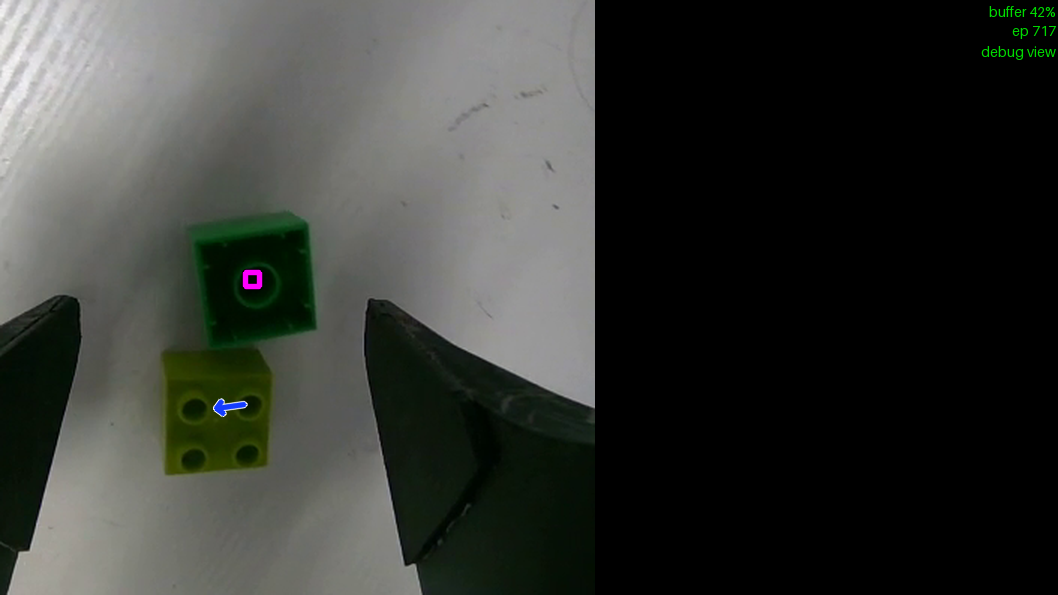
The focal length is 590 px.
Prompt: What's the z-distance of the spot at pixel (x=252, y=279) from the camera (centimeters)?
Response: 16.3 cm.

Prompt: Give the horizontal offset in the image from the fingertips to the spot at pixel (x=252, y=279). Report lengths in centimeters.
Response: 0.9 cm right.

